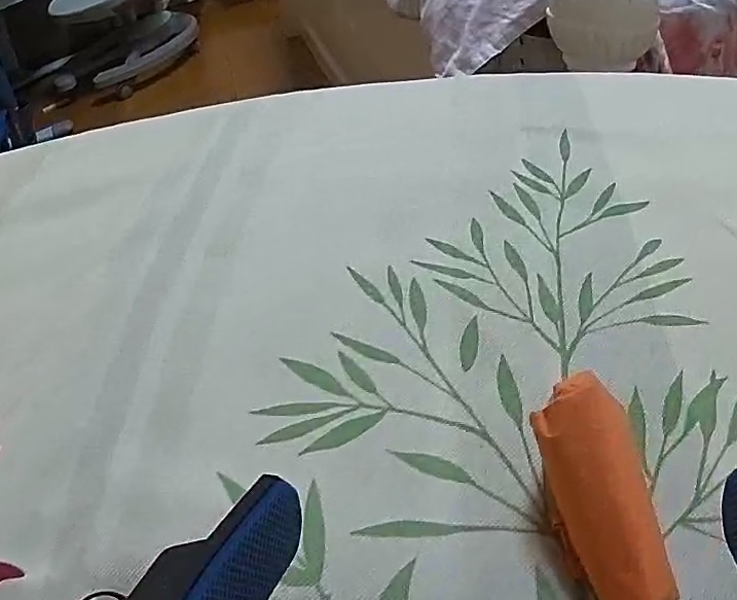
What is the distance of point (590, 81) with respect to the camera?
0.282 metres

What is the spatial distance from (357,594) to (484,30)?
0.500 meters

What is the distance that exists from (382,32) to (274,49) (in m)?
1.418

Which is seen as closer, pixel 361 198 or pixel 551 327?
pixel 551 327

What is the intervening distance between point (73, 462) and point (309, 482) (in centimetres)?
7.4

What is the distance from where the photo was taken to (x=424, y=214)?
0.220 metres

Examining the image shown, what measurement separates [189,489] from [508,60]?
1.550 feet

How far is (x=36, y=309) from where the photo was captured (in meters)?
0.220

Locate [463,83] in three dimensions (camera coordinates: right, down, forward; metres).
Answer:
(0.043, -0.105, 0.292)

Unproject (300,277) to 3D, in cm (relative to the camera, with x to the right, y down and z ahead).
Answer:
(-2.2, -0.7, 20.6)

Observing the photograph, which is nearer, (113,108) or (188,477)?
(188,477)

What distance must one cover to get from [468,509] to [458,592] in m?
0.021

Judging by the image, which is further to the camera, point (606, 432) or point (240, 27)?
point (240, 27)

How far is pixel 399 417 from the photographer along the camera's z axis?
0.161m

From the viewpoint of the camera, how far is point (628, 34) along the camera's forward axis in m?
0.434

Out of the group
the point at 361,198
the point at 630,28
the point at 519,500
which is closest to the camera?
the point at 519,500

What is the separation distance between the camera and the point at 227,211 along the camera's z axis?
9.47 inches

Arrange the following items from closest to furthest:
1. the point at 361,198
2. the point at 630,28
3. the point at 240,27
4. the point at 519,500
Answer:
the point at 519,500
the point at 361,198
the point at 630,28
the point at 240,27

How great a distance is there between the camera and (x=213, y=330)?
0.638 feet

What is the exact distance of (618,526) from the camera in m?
0.106

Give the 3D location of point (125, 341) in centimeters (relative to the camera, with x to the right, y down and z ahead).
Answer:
(-8.1, 1.3, 19.8)

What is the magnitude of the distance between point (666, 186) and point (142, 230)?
20.5 cm

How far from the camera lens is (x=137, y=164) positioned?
0.933 ft
